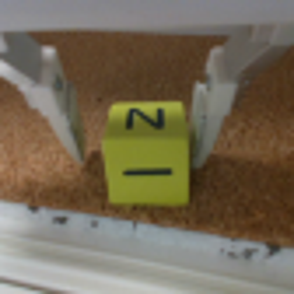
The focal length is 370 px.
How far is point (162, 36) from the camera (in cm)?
40.5
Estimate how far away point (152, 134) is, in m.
0.148
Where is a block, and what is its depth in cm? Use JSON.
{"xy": [145, 145], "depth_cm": 14.8}
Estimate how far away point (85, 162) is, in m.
0.191
